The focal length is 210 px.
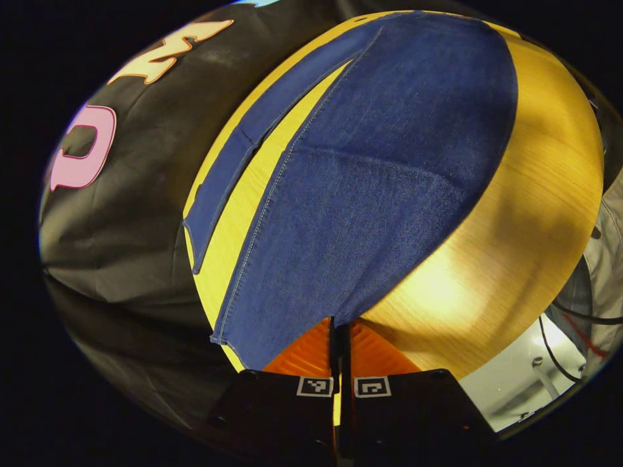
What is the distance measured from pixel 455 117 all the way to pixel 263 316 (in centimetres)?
26.2

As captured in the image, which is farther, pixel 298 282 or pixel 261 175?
pixel 261 175

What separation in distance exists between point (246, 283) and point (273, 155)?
180 mm

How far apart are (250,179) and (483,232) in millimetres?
279

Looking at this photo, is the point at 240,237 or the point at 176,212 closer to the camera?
the point at 240,237

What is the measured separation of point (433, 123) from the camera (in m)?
0.11

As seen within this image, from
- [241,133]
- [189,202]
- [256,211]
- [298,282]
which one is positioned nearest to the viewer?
[298,282]

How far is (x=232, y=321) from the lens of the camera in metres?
0.24

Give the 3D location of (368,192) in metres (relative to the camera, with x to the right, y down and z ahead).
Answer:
(0.040, -0.033, 0.140)

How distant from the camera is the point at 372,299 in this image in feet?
0.41

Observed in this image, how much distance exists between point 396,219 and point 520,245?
3.14 inches

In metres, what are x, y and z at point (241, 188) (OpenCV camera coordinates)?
(-0.108, -0.076, 0.296)

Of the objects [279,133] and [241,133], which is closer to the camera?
[279,133]

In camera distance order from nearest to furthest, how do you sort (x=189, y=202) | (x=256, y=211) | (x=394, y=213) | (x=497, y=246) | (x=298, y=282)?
(x=497, y=246)
(x=394, y=213)
(x=298, y=282)
(x=256, y=211)
(x=189, y=202)

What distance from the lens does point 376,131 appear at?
144mm

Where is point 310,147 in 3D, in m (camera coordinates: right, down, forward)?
(-0.004, -0.098, 0.194)

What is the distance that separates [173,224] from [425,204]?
797 mm

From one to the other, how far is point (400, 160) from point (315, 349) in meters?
0.14

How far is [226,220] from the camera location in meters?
0.31

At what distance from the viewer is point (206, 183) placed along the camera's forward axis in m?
0.43

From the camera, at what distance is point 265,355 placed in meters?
0.19

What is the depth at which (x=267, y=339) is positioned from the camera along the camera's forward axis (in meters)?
0.19

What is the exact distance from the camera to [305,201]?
18.2 cm
